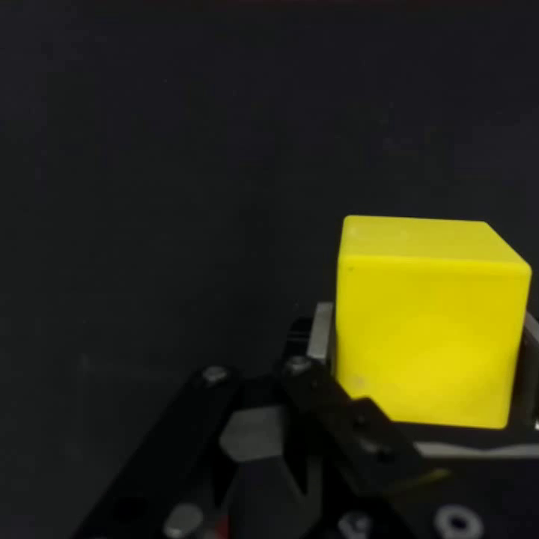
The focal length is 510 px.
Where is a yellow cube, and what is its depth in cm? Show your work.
Pixel: (433, 275)
Opposite edges: (336, 313), (521, 328)
Span in pixels = sqrt((521 - 336)**2 + (328 - 313)**2) = 186 px
Actual span ~ 5.1 cm
Distance from the camera = focal length * actual span / span in pixels = 510 * 5.1 / 186 = 14.0 cm
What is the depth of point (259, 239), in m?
0.28
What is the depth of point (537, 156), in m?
0.25
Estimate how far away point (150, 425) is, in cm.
31.6
